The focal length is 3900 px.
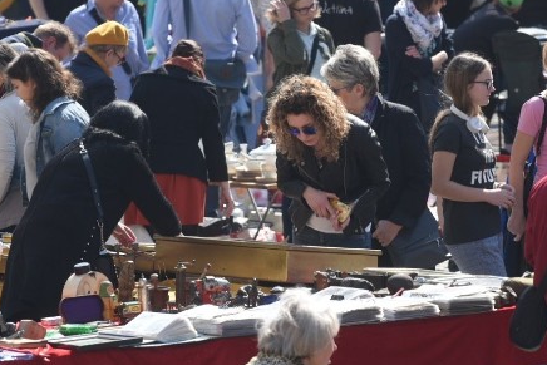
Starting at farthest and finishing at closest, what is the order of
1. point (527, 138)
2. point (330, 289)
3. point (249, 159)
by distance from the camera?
point (249, 159)
point (527, 138)
point (330, 289)

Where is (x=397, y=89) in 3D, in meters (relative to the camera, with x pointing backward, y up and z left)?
(-26.54, 0.63, -0.84)

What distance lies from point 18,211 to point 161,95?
145 centimetres

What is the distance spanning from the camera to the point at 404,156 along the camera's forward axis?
18.5m

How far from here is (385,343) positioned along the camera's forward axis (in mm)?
15192

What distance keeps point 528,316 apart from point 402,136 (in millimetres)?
3795

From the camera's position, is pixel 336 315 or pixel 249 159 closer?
pixel 336 315

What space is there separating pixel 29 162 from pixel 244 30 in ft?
28.1

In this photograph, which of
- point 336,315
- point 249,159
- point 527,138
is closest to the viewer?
point 336,315

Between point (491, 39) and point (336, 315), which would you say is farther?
point (491, 39)

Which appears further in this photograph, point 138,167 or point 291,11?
point 291,11

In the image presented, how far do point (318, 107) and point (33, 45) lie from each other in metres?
7.88

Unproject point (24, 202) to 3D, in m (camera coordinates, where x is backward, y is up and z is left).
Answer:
(-20.60, -0.11, 1.31)

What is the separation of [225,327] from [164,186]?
7295 millimetres

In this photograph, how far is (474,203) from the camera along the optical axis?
1839cm

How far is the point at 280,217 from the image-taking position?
26878 millimetres

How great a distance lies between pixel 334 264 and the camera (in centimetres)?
1678

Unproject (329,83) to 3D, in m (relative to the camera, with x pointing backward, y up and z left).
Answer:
(-18.72, 0.48, -0.27)

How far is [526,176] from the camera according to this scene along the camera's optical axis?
18859 mm

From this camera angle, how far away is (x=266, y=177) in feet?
79.2

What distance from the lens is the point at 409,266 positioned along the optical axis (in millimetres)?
18791

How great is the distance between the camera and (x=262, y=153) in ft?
80.6

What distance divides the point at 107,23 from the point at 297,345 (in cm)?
1020
